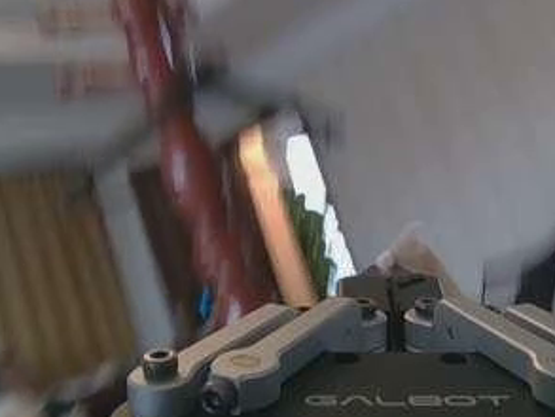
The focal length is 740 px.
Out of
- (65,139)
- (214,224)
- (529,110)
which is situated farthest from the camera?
(65,139)

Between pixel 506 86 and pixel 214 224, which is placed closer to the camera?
pixel 214 224

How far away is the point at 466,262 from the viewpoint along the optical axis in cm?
424.6

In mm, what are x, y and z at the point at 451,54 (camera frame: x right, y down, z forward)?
(980, -863, 4025)

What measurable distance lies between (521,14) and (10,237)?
135.24 inches

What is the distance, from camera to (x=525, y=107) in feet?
12.41

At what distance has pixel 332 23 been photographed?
449.4 cm

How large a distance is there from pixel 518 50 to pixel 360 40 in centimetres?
106.5

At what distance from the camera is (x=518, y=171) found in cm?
388.0

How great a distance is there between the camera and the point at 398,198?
14.759 ft

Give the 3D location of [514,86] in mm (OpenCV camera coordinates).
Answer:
(1260, -646, 3801)

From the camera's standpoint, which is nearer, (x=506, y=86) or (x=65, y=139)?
(x=506, y=86)

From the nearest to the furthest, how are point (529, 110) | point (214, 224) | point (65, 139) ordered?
1. point (214, 224)
2. point (529, 110)
3. point (65, 139)

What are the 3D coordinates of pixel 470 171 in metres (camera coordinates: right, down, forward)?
(1.089, -0.207, 4.094)

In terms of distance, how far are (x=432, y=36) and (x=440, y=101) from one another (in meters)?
0.37

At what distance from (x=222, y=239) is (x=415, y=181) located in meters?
3.51

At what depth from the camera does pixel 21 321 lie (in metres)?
4.85

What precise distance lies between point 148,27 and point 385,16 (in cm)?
347.7

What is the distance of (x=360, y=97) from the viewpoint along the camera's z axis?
4563mm

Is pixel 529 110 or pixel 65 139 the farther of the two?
pixel 65 139

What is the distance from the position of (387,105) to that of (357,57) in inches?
14.51

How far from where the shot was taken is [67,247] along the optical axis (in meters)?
5.17

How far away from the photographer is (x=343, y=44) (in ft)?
14.99
